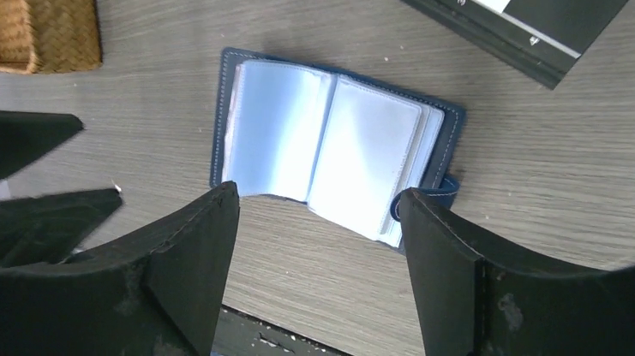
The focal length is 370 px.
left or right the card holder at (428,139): right
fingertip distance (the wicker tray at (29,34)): 0.329 metres
